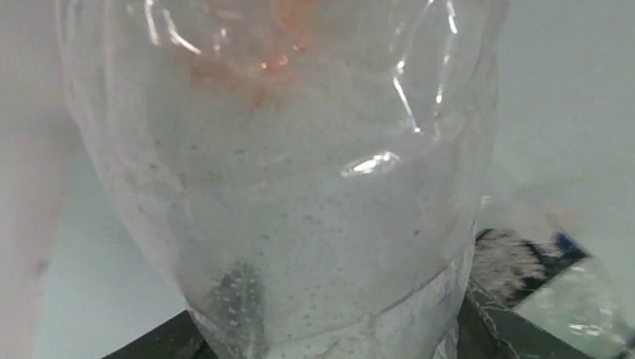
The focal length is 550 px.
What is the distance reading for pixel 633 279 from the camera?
0.278 meters

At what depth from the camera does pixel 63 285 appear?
594 mm

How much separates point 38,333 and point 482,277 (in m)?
0.529

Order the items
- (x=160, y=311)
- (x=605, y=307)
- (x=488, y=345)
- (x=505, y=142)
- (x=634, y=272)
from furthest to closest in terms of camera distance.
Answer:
(x=160, y=311), (x=505, y=142), (x=634, y=272), (x=605, y=307), (x=488, y=345)

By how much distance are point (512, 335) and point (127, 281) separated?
0.494 metres

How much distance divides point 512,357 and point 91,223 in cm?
56.2

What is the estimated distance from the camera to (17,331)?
0.626 meters

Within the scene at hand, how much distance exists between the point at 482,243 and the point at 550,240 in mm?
34

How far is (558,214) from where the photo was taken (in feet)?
1.006

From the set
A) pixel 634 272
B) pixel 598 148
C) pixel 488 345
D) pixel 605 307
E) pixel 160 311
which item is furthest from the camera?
pixel 160 311

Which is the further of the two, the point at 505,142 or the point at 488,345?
the point at 505,142

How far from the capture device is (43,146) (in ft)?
2.028

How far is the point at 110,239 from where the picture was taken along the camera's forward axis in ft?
1.820

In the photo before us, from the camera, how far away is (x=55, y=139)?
626mm

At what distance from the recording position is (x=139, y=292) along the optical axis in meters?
0.517

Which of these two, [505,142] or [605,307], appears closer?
[605,307]

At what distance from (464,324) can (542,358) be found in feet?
0.073

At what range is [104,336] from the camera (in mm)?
539

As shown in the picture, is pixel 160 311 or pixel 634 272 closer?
pixel 634 272

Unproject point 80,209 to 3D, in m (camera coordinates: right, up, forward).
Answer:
(-0.249, -0.032, 0.594)

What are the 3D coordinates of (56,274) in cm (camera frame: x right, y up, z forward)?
(-28.1, -10.4, 60.6)

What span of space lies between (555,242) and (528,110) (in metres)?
0.098

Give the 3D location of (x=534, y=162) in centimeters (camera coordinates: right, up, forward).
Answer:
(13.1, 1.0, 31.8)
